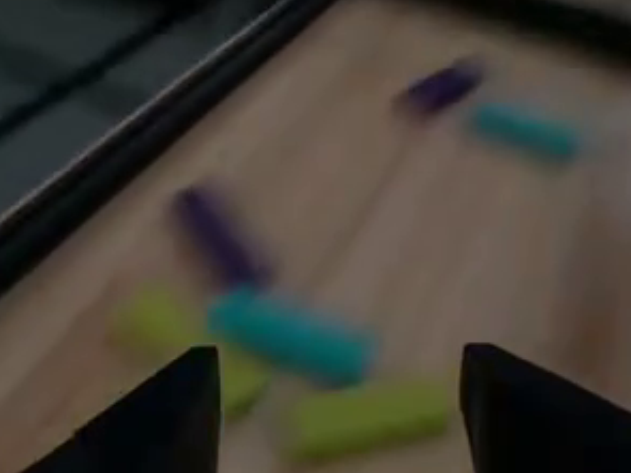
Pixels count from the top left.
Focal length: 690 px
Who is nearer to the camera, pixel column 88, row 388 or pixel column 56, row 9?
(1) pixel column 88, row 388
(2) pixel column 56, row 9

1

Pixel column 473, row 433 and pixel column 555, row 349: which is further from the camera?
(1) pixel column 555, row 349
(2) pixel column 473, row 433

1

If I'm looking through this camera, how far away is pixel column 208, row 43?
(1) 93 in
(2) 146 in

1

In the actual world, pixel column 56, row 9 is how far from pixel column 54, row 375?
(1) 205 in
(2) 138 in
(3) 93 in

3

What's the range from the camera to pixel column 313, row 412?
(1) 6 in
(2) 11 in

2

